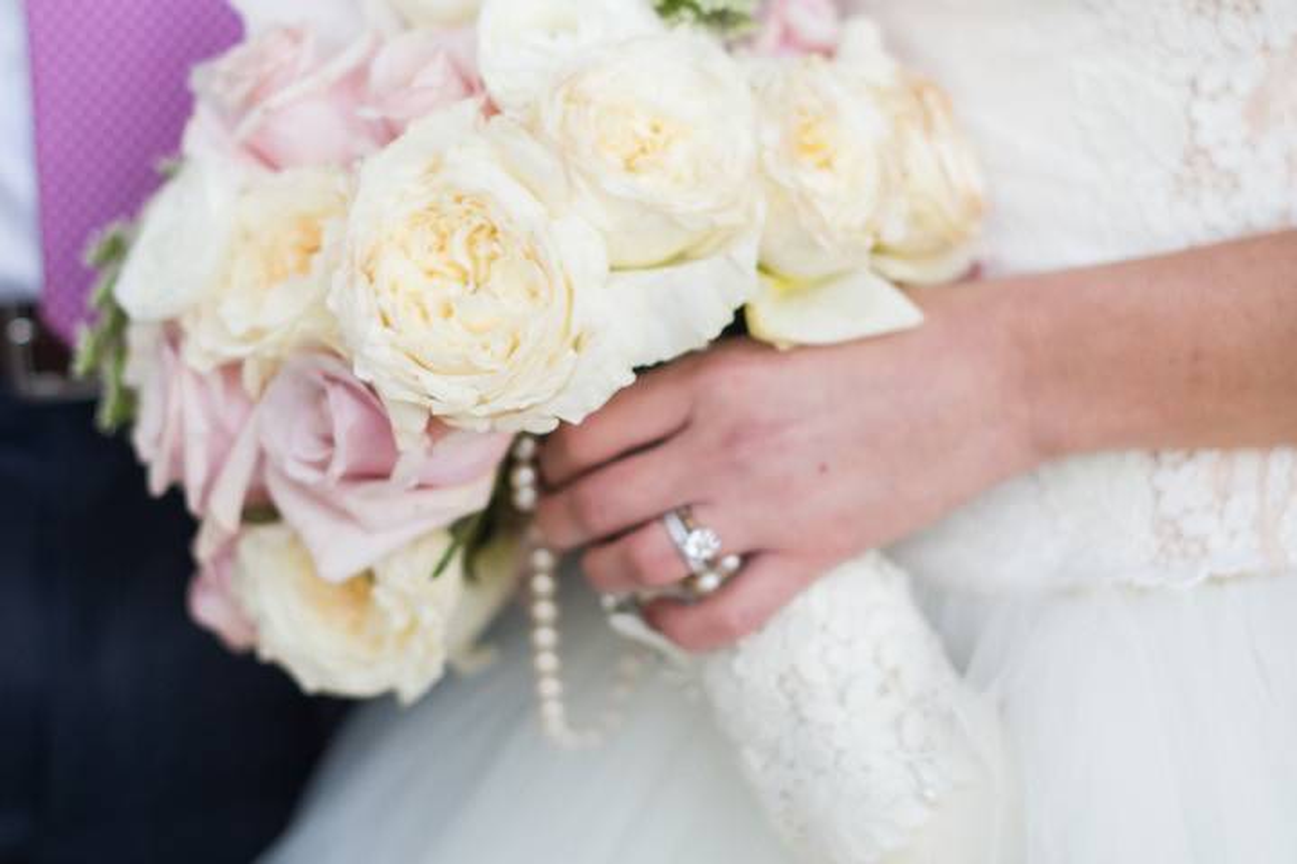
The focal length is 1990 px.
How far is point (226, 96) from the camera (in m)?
0.453
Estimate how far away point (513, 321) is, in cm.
38.2
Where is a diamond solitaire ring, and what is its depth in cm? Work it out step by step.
Position in the image: (700, 552)
Endpoints: (673, 511), (722, 585)
Size in the image = √((722 − 673)² + (585 − 511)²) = 89 px
True size ≈ 2.0 cm
Distance = focal length × true size / size in the image = 1990 × 2.0 / 89 = 44.7 cm
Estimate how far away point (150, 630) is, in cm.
56.0
